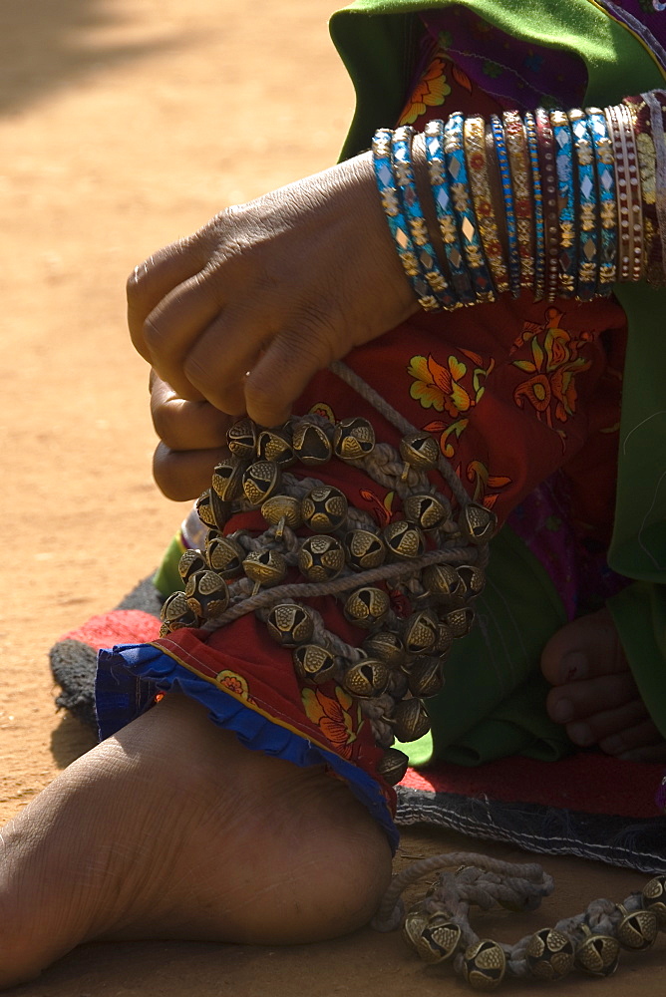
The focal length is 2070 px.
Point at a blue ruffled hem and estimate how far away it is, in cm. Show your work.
Location: (229, 713)
Endpoints: (98, 662), (394, 824)
Apparent span = sqrt((394 - 98)**2 + (824 - 662)**2) = 337 px
Actual span ~ 11.8 cm
Distance = focal length * actual span / apparent span = 2070 * 11.8 / 337 = 72.5 cm
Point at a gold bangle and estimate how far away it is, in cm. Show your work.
Location: (485, 199)
Endpoints: (469, 118), (500, 293)
Apparent span = sqrt((500 - 469)**2 + (293 - 118)**2) = 178 px
Actual span ~ 6.3 cm
Distance = focal length * actual span / apparent span = 2070 * 6.3 / 178 = 73.3 cm
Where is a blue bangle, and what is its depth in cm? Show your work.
Location: (585, 206)
Endpoints: (581, 111), (589, 300)
Apparent span = sqrt((589 - 581)**2 + (300 - 111)**2) = 189 px
Actual span ~ 6.7 cm
Distance = focal length * actual span / apparent span = 2070 * 6.7 / 189 = 73.4 cm
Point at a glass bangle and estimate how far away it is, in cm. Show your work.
Location: (566, 202)
Endpoints: (560, 111), (570, 296)
Apparent span = sqrt((570 - 560)**2 + (296 - 111)**2) = 185 px
Actual span ~ 6.6 cm
Distance = focal length * actual span / apparent span = 2070 * 6.6 / 185 = 73.8 cm
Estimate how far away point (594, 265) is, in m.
0.74
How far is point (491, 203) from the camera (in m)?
0.73
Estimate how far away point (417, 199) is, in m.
0.73
